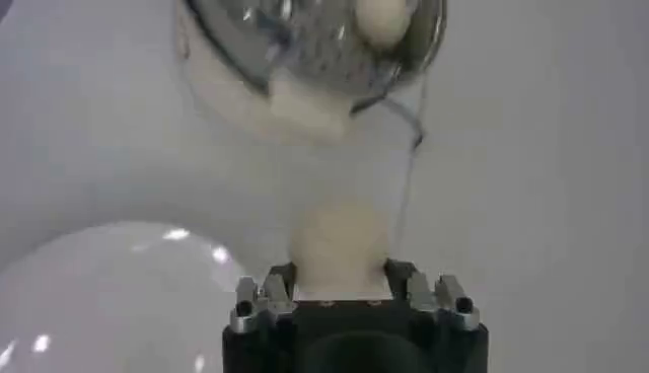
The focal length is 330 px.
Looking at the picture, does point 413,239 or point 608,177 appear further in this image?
point 608,177

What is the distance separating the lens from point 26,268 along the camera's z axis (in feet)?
1.10

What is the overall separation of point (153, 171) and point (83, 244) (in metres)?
0.11

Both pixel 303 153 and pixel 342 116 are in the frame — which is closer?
pixel 342 116

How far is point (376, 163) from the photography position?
0.58 meters

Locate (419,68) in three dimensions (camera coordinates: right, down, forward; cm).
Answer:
(10.0, -13.2, 35.5)

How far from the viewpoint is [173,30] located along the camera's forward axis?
449 millimetres

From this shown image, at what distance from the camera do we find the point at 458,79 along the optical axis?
0.62 metres

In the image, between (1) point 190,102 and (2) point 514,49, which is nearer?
(1) point 190,102

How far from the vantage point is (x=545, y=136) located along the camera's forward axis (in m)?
0.67

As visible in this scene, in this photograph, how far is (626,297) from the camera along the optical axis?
732mm

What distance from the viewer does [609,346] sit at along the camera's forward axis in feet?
2.38

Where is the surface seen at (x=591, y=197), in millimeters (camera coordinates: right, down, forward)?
(567, 12, 699)

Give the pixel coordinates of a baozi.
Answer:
[340, 244]

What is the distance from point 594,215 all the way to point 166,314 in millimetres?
840

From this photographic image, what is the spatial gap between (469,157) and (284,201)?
375mm

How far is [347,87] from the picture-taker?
1.025ft

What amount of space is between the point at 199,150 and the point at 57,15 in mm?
221
